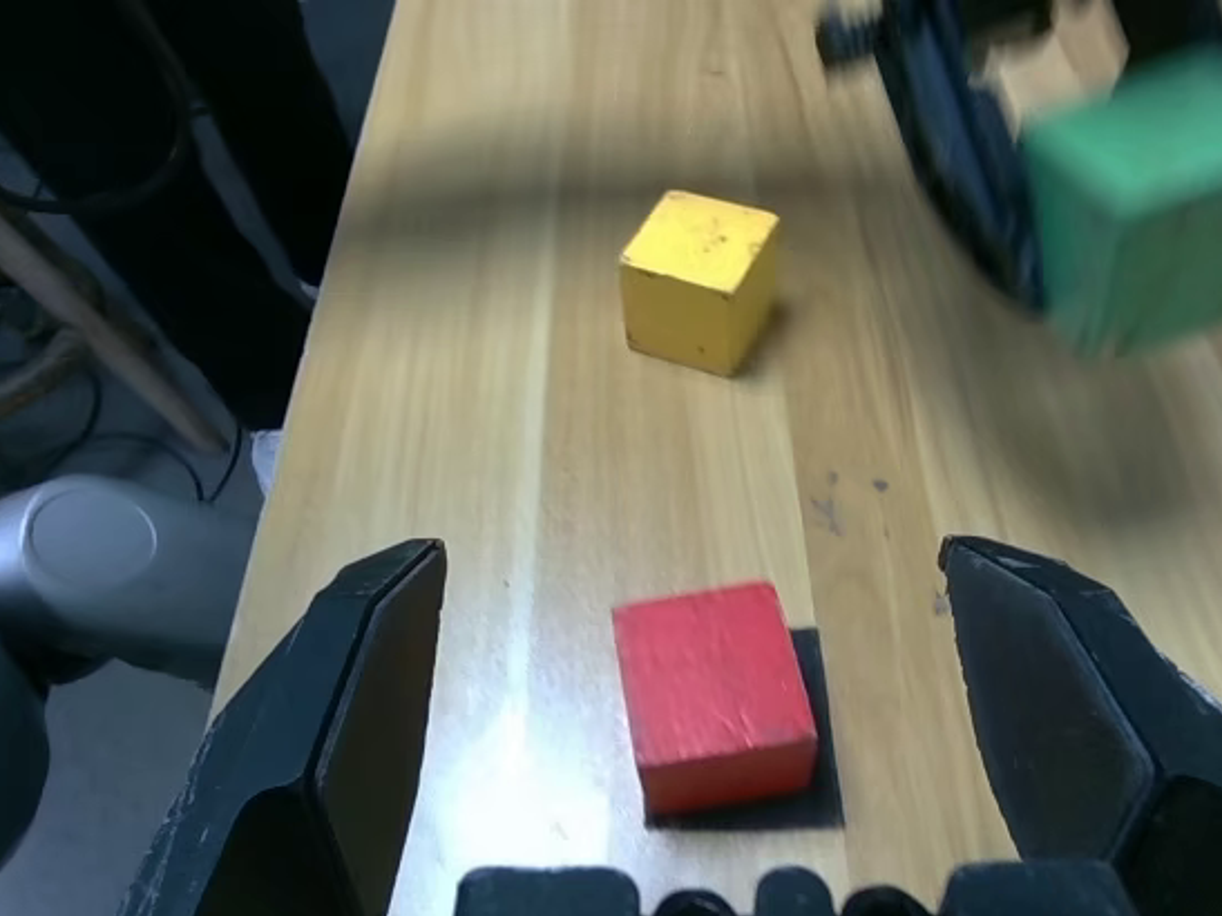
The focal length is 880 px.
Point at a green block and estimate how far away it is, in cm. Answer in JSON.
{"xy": [1173, 184], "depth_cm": 16.6}
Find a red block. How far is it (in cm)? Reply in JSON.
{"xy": [715, 698], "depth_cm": 18.8}
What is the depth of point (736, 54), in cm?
39.8
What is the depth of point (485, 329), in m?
0.315
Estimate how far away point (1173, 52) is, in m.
0.195
